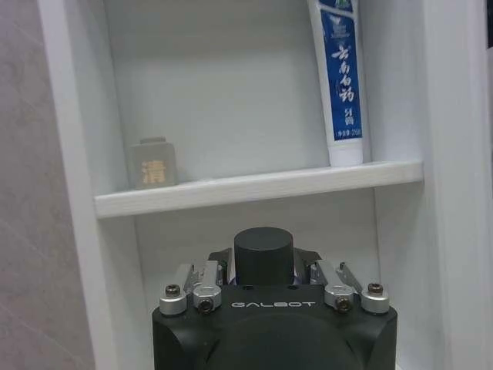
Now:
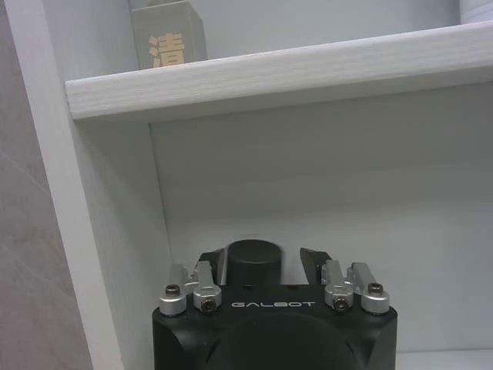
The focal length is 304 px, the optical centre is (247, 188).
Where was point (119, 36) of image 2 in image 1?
[117, 152]
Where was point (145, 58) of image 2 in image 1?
[138, 174]
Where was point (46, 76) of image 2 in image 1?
[84, 195]
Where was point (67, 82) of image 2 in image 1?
[96, 197]
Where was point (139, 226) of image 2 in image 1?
[128, 281]
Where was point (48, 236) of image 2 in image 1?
[41, 291]
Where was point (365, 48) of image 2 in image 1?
[267, 183]
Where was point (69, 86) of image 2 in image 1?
[98, 200]
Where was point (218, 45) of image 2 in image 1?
[183, 155]
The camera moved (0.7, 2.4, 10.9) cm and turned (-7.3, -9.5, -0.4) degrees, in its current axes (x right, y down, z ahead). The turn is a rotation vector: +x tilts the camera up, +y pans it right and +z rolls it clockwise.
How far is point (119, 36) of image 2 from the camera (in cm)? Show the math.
Match in image 1: (117, 152)
Lens distortion: small
Corrected for the turn = (117, 152) rotated by (7.3, 9.5, 0.4) degrees = (171, 114)
Disparity in y = 114 - 36 = 78 px
Pixels from centre = 114 - 188 = -74 px
Depth = (focal length * move down - pixels from centre * move ahead) / disparity = (304 * 2.4 - (-74) * 10.9) / 78 = (729.6 - (-806.6)) / 78 = 1536.2 / 78 = 19.7 cm
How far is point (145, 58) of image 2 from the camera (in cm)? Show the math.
Match in image 1: (138, 174)
Lens distortion: small
Corrected for the turn = (138, 174) rotated by (7.3, 9.5, 0.4) degrees = (191, 136)
Disparity in y = 136 - 58 = 78 px
Pixels from centre = 136 - 188 = -52 px
Depth = (focal length * move down - pixels from centre * move ahead) / disparity = (304 * 2.4 - (-52) * 10.9) / 78 = (729.6 - (-566.8)) / 78 = 1296.4 / 78 = 16.6 cm
